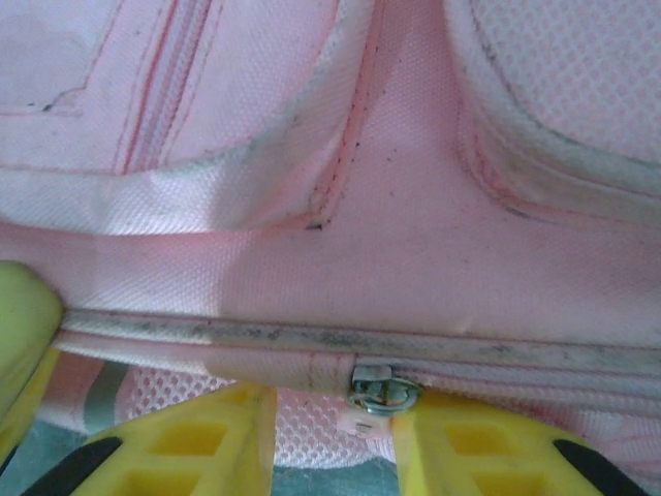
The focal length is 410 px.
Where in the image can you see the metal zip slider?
[384,392]

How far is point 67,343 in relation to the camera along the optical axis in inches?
3.08

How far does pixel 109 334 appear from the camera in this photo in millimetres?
76

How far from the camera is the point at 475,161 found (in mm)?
73

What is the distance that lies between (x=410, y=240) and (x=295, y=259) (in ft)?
0.070

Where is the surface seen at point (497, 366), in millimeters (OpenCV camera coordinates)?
(27, 21, 68)

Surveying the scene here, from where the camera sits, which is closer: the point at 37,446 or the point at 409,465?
the point at 409,465

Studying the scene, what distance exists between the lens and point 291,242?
0.077 metres

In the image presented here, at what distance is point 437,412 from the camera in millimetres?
72

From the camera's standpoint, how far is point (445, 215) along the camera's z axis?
75mm

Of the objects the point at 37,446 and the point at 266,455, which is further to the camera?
the point at 37,446

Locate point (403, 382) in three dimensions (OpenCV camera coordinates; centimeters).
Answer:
(1.2, 2.5, 7.2)

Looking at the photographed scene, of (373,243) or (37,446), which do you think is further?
(37,446)

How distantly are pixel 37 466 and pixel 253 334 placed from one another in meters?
0.269

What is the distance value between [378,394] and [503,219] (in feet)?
0.127

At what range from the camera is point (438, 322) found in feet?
0.231

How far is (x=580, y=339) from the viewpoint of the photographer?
65 millimetres

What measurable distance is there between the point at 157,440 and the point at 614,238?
8.3 centimetres
